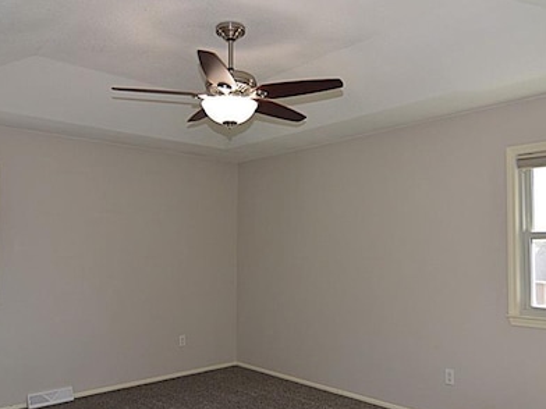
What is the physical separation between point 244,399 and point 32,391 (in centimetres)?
192

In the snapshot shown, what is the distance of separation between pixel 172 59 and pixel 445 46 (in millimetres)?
1823

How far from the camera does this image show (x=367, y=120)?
14.9ft

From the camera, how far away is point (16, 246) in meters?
4.65

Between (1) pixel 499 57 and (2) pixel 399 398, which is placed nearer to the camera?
(1) pixel 499 57

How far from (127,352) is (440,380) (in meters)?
3.09

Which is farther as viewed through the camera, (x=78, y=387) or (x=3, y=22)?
(x=78, y=387)

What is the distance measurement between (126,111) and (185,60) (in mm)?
1216

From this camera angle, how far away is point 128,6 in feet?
9.48

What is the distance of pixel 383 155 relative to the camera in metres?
4.84

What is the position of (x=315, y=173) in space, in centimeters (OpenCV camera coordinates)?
(44, -32, 548)

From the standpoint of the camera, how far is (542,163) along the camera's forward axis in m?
3.75

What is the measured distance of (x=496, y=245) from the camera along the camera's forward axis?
4001mm

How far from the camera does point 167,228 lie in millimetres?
5751

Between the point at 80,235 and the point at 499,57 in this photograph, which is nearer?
the point at 499,57

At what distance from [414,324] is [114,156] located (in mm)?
3345

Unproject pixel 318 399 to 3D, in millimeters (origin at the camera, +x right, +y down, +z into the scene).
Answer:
(425, 1839, 4824)

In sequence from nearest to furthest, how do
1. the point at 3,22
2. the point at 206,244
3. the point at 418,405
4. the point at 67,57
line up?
the point at 3,22, the point at 67,57, the point at 418,405, the point at 206,244

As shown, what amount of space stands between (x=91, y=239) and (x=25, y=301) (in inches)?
32.3

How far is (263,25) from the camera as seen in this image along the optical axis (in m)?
3.12

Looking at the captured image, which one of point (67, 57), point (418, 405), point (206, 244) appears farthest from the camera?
point (206, 244)

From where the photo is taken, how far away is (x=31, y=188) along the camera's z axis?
4.77 metres

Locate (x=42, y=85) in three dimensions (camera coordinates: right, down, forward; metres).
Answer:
(-1.77, -0.91, 4.07)
